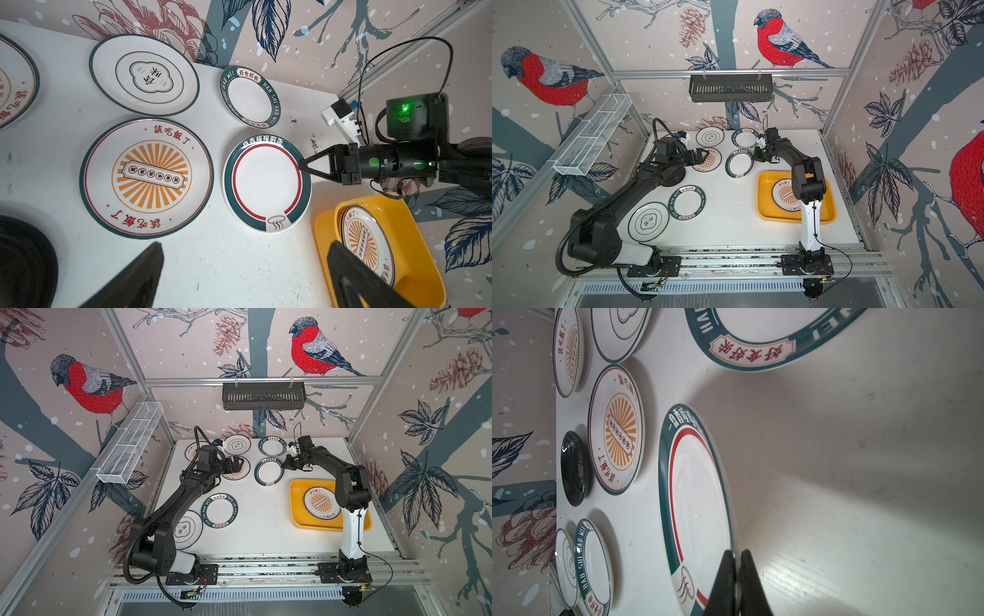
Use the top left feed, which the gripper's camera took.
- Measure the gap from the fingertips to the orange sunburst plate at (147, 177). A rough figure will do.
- roughly 23 cm
